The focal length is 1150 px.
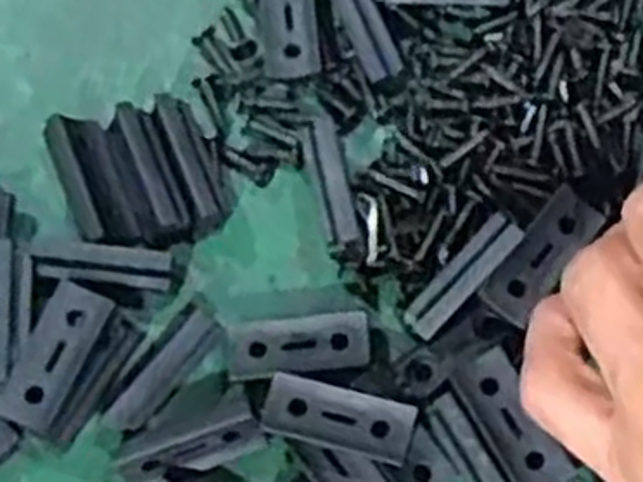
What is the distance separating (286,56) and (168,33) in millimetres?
36

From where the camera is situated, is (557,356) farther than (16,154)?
No

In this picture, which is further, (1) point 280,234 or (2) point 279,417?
(1) point 280,234

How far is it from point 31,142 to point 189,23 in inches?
2.03

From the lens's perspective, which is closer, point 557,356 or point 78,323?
point 557,356

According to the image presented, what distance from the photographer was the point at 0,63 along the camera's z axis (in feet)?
1.05

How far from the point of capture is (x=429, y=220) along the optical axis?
0.29 meters

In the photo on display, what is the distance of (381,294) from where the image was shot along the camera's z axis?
0.29 meters

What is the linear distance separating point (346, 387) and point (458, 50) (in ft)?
0.31

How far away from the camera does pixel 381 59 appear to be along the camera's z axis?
0.29 metres

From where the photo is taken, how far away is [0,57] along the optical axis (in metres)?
0.32

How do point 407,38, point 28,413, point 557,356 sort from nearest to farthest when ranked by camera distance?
point 557,356 < point 28,413 < point 407,38

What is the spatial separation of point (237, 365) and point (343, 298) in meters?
0.03

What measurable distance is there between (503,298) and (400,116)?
2.36 inches

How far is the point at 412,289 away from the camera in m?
0.29

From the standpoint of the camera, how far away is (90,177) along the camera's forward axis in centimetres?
29.9

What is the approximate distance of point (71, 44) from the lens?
12.56 inches

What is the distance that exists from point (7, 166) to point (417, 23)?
11.3 cm

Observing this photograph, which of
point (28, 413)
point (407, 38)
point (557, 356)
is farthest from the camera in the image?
point (407, 38)

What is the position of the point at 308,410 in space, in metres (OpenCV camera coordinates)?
(-0.003, 0.039, 0.268)

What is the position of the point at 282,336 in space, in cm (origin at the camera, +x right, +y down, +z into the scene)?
(-0.9, 2.3, 28.3)

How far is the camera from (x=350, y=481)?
10.68 inches

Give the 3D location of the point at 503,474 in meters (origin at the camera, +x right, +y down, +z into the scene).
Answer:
(0.042, 0.054, 0.260)
